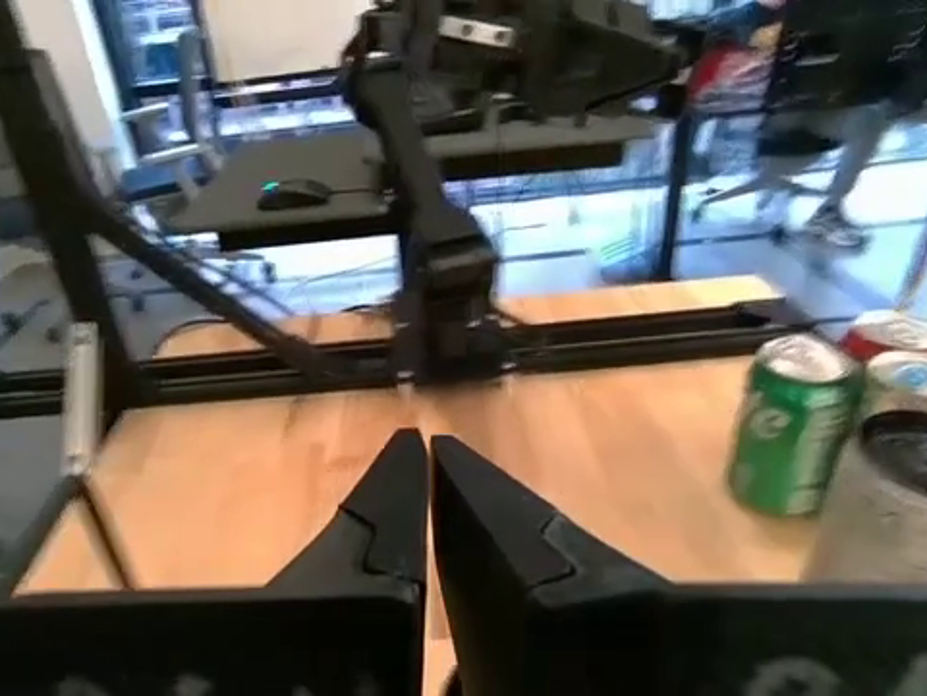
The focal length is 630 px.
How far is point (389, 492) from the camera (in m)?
0.079
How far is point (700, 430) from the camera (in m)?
0.562
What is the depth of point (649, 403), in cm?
60.2
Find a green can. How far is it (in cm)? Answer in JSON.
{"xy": [792, 426], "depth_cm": 42.0}
